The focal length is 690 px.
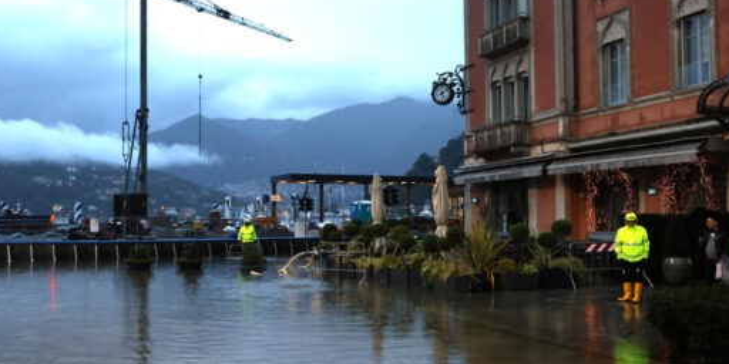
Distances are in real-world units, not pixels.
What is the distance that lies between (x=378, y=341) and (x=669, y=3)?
57.5 ft

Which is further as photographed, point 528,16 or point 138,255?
point 528,16

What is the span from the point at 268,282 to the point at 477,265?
19.6 ft

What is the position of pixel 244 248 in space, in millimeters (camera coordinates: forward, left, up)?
(24281, 4296, -2365)

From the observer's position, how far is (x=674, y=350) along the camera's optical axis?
7986 mm

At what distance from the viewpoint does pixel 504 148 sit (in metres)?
28.4

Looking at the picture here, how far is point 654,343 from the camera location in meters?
8.94

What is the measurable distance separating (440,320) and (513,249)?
8.27 metres

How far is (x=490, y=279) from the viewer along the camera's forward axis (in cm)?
1501

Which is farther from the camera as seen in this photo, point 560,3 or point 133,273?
point 560,3

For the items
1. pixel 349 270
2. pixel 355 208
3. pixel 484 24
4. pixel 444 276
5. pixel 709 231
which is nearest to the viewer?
pixel 709 231

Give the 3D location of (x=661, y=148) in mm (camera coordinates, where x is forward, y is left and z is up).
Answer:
(20686, -8432, 937)

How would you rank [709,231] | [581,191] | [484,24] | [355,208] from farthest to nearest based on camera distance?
[355,208] → [484,24] → [581,191] → [709,231]

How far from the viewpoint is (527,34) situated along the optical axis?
27931 millimetres

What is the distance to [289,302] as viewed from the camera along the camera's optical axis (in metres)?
13.6

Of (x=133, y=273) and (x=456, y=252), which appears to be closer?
(x=456, y=252)

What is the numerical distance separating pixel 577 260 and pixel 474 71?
657 inches

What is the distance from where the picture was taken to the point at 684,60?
71.3ft

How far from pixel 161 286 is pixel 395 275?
5.88 metres

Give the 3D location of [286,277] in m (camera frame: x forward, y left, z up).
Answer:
(19.58, 2.23, -2.76)

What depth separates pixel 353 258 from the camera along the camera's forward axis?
2089cm

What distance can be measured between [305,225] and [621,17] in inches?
873

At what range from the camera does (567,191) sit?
85.6ft
